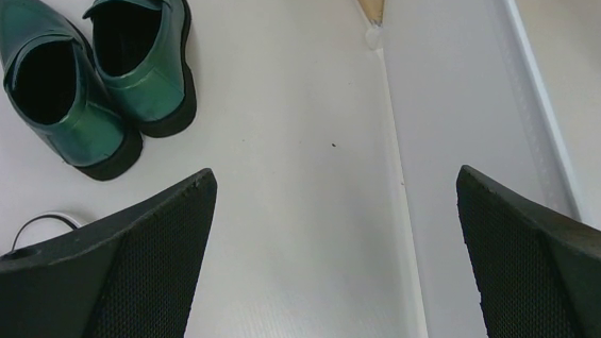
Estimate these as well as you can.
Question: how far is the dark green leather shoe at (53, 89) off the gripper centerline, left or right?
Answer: It comes to 30.5 centimeters left.

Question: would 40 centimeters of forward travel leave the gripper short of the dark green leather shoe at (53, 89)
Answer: no

